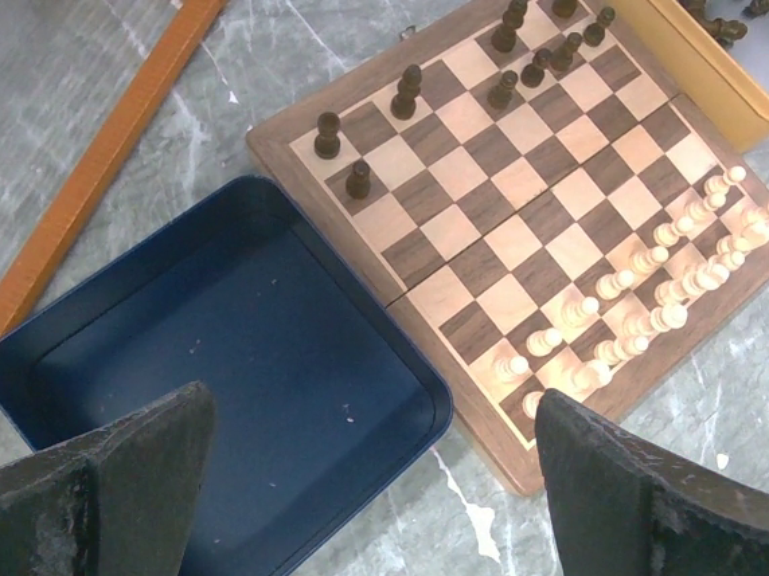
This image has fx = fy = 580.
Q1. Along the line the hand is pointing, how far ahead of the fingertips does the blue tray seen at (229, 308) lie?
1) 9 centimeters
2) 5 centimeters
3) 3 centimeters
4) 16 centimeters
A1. 4) 16 centimeters

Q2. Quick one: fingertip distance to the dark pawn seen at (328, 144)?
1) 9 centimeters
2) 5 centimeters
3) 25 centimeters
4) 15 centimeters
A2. 3) 25 centimeters

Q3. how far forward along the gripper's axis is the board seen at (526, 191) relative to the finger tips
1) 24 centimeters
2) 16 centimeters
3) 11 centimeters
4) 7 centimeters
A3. 1) 24 centimeters

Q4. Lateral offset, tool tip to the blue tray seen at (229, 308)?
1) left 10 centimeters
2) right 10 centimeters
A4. 1) left 10 centimeters

